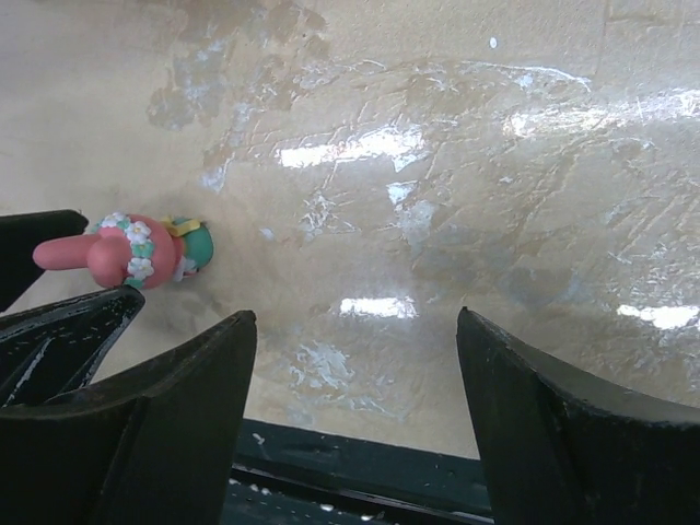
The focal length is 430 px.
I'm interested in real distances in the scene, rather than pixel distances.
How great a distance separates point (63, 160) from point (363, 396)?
265mm

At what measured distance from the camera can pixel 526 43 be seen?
16.3 centimetres

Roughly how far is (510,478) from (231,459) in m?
0.075

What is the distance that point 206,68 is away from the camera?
232mm

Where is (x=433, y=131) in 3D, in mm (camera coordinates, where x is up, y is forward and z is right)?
(59, 183, 32)

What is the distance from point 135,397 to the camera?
75 millimetres

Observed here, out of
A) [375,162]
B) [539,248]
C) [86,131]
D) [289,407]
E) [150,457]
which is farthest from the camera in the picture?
[86,131]

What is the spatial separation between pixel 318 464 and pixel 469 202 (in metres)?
0.163

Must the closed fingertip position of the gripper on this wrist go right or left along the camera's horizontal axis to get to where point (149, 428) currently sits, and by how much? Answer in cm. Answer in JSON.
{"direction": "left", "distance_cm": 3.6}

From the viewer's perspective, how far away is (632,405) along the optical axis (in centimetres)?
6.9

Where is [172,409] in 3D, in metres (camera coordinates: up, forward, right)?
(-0.028, 0.085, -0.037)

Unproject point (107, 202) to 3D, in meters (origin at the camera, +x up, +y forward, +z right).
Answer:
(0.044, 0.283, -0.167)

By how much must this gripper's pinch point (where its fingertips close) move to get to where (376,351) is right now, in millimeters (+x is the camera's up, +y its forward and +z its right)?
(-22, 60, 10)

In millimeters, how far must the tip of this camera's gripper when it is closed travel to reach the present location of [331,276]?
68

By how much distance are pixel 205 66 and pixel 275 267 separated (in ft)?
0.381

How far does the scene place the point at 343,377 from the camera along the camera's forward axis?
22.0cm

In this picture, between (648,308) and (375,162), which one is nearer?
(648,308)

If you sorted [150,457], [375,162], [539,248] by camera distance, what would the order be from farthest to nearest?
1. [375,162]
2. [539,248]
3. [150,457]

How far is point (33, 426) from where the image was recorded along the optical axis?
0.049 meters

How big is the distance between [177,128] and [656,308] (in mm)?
251

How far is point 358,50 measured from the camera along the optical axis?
0.632 ft

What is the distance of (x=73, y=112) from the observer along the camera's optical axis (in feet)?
0.938

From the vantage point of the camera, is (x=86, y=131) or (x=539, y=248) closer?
(x=539, y=248)

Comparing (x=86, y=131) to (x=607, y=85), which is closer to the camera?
(x=607, y=85)

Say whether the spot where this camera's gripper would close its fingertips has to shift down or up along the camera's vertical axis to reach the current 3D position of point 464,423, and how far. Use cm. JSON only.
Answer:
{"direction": "down", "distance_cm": 5.2}

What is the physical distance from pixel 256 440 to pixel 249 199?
0.141m

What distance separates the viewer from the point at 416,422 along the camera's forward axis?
205mm
